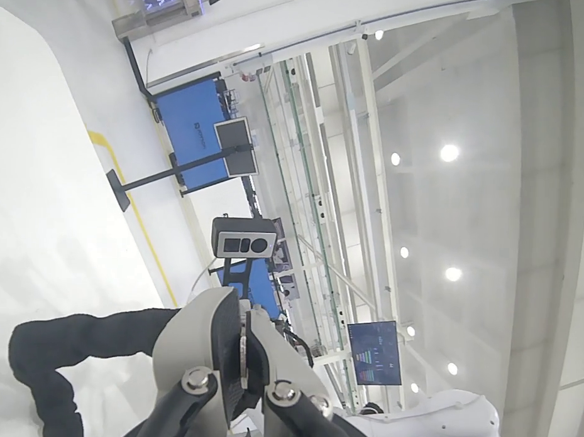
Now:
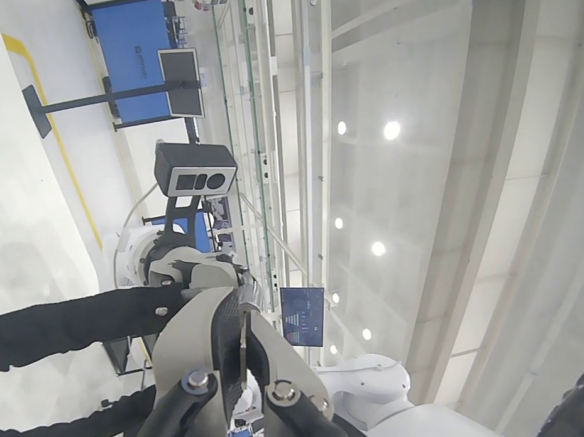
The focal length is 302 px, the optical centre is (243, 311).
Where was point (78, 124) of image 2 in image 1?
[151, 195]
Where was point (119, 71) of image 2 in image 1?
[182, 146]
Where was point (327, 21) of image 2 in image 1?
[367, 65]
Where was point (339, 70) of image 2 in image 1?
[385, 106]
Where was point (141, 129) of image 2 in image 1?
[203, 192]
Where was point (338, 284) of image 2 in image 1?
[412, 316]
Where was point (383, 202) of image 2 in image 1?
[452, 225]
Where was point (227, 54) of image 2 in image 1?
[275, 114]
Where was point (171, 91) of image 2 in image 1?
[227, 157]
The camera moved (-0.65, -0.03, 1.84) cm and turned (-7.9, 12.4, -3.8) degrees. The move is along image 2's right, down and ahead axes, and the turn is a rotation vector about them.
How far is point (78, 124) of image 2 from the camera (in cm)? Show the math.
In image 1: (151, 195)
Lens distortion: too large to triangulate
Estimated depth ≈ 271.8 cm
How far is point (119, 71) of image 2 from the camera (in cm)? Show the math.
In image 1: (182, 146)
Lens distortion: too large to triangulate
Estimated depth ≈ 335.2 cm
